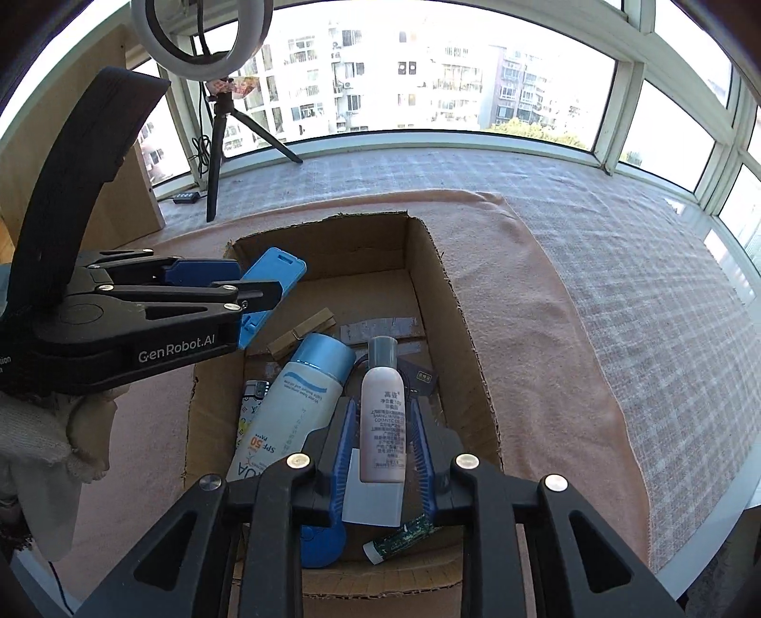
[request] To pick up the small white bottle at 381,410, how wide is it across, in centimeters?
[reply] Around 1.7 cm, I'd say.
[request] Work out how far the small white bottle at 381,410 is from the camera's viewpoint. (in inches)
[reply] Roughly 4.4 in from the viewpoint.
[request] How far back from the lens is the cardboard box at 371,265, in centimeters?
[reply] Around 27.3 cm.
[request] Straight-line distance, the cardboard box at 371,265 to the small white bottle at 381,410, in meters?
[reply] Just about 0.188 m.
